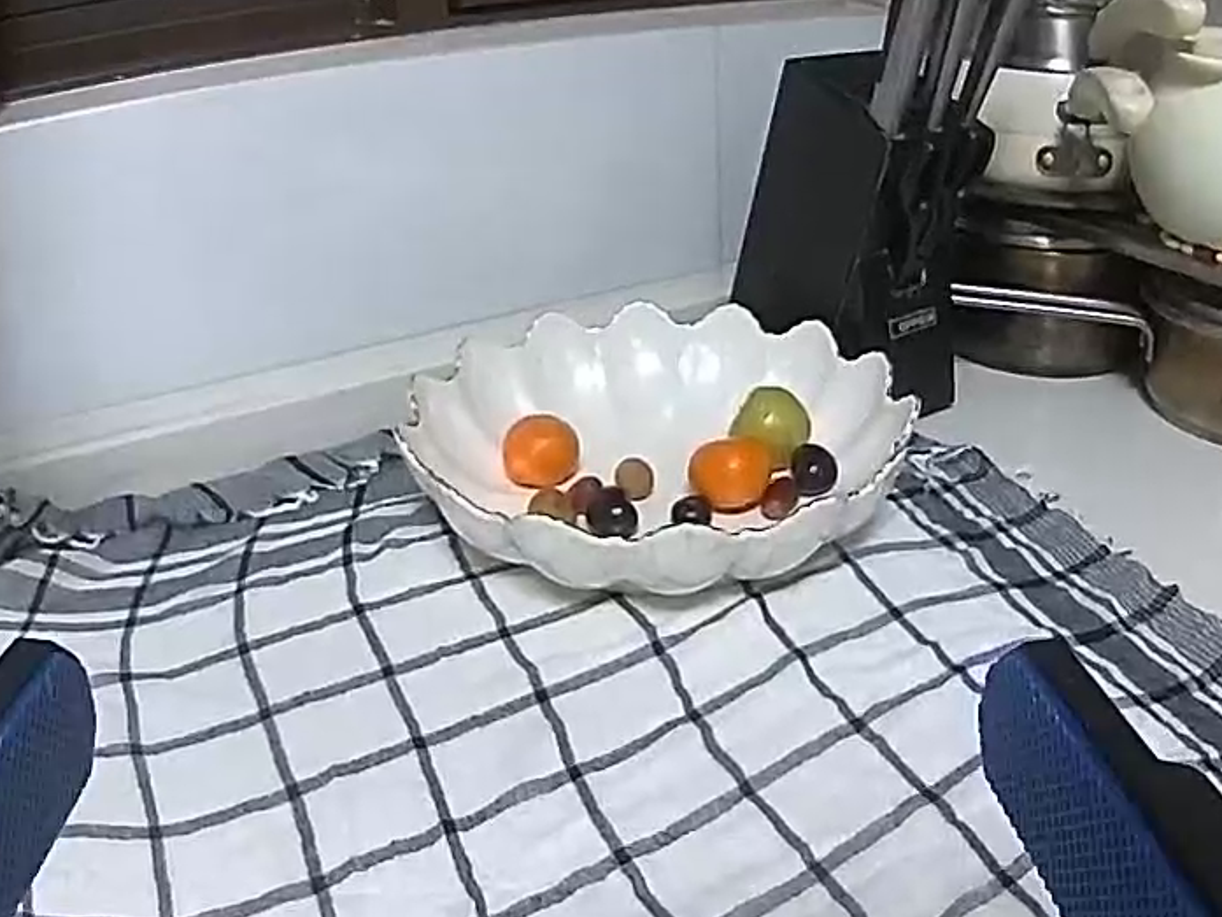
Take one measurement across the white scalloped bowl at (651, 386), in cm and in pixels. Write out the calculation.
Actual size ≈ 27.2 cm
Edge pixels: (400, 449), (900, 449)
Size in the image = 900 − 400 = 500 px
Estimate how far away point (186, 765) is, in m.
0.43
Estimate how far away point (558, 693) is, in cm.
46.7
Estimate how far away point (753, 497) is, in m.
0.57
